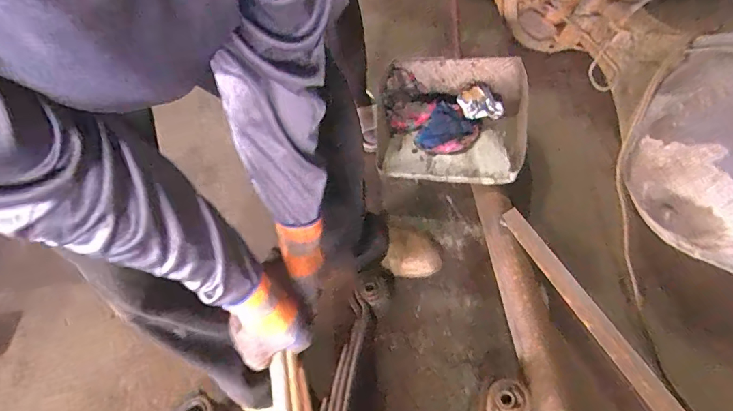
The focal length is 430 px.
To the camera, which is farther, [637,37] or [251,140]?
[637,37]

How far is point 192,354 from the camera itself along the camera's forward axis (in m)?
0.664

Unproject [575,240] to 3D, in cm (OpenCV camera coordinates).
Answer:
(50.4, 8.4, 100.7)

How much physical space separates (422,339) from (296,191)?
48.6 cm

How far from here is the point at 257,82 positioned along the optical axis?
39.2cm

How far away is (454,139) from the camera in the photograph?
1.002 metres

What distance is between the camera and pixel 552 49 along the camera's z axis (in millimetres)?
1171

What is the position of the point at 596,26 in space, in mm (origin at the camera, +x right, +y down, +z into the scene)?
(511, -395, 918)

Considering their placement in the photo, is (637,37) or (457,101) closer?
(637,37)

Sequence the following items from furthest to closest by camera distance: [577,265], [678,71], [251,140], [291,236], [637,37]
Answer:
[577,265]
[637,37]
[678,71]
[291,236]
[251,140]

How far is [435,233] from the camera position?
3.204 feet

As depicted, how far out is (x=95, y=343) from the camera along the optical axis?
3.257 feet

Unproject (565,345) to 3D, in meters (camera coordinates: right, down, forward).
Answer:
(0.379, 0.265, 0.800)

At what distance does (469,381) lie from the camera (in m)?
0.776

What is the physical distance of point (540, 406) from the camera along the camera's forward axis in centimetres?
68.0

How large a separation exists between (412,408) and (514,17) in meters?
0.941

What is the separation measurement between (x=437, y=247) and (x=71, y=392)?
31.96 inches

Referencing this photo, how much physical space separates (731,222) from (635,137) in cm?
19.3

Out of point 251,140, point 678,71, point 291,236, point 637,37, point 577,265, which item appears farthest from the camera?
point 577,265

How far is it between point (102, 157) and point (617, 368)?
0.748 meters

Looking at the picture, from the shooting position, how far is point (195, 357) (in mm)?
661

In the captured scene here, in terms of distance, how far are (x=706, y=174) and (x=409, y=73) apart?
0.662 metres

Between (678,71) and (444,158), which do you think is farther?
(444,158)
